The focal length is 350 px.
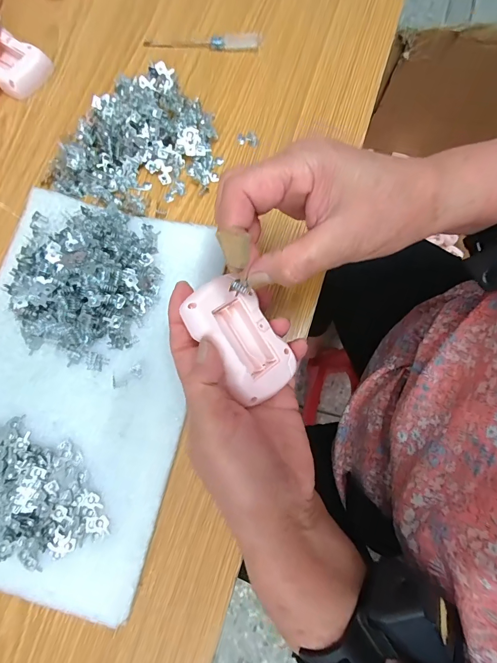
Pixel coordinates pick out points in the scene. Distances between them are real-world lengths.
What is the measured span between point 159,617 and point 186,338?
0.205 metres

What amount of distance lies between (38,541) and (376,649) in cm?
23.4

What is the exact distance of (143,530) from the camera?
25.6 centimetres

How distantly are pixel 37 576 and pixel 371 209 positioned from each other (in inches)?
12.97

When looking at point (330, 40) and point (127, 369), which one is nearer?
point (127, 369)

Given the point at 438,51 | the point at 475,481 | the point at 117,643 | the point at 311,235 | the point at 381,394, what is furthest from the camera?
the point at 438,51

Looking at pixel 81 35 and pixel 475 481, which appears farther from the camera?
pixel 81 35

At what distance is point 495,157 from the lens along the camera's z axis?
0.212 m

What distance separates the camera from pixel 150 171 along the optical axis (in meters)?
0.324

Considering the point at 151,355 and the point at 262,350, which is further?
the point at 151,355

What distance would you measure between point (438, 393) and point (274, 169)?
20.7 centimetres

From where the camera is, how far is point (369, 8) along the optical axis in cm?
35.4

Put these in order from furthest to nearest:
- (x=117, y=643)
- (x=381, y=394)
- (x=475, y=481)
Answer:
(x=381, y=394) > (x=117, y=643) > (x=475, y=481)

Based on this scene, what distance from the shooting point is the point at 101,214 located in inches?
11.75

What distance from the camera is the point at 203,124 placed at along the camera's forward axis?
1.067 feet

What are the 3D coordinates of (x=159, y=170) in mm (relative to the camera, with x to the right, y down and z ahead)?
(-82, -150, 323)

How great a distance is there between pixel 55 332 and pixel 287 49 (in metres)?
0.362

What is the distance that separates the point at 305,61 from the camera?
351mm

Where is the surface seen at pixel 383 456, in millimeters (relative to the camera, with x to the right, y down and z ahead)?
(123, 114, 317)

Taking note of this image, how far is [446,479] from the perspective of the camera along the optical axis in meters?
0.236

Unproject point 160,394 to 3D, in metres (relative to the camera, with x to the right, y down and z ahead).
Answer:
(-0.069, 0.050, 0.272)

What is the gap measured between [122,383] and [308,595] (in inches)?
7.41

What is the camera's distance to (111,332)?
278 millimetres
